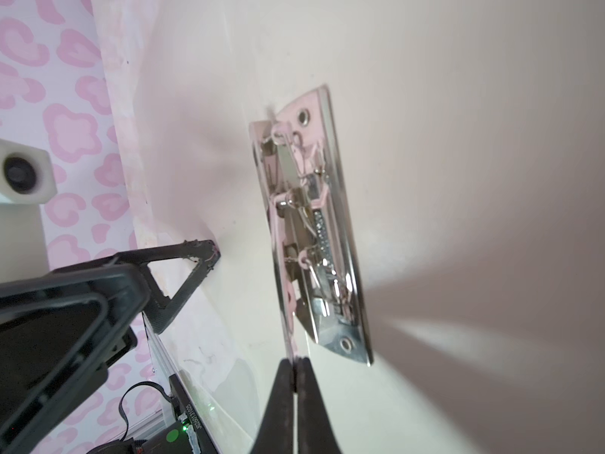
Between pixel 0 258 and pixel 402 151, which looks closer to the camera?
pixel 402 151

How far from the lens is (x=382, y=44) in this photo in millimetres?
70

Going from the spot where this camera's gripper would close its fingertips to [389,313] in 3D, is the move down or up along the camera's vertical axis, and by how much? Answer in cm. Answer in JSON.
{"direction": "up", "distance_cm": 2.2}

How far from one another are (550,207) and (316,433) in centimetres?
7.0

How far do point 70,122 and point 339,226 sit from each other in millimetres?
574

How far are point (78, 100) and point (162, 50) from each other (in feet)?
1.284

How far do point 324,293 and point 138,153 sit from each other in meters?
0.324

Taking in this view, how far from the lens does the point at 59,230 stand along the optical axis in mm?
455

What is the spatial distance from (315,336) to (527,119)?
10.7 centimetres

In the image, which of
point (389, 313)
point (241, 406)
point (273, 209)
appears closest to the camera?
point (389, 313)

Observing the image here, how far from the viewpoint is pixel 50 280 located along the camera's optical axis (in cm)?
10.0

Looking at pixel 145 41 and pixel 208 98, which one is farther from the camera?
pixel 145 41

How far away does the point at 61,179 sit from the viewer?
0.443m

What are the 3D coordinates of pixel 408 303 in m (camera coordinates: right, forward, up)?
(0.035, 0.086, -0.024)

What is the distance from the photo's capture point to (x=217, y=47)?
0.133 m

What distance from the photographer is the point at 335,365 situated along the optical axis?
0.390ft

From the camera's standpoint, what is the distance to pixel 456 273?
0.234ft

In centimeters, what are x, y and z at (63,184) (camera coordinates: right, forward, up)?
(-43.6, 44.7, 7.3)

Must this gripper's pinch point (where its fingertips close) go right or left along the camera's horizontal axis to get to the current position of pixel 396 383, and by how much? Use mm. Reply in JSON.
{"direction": "right", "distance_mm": 40}

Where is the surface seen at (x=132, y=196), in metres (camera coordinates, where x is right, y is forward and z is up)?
(-0.276, 0.404, 0.046)

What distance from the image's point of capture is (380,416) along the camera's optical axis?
106mm

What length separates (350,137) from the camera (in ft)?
0.275

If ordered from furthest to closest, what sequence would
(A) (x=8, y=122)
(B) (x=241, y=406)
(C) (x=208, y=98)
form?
(A) (x=8, y=122), (B) (x=241, y=406), (C) (x=208, y=98)

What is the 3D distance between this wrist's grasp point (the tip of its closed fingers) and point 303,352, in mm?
42

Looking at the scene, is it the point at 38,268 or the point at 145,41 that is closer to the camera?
the point at 38,268

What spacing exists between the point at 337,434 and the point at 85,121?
0.596 meters

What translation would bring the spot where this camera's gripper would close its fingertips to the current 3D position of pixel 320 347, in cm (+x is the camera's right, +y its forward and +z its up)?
(1.3, 3.1, -0.5)
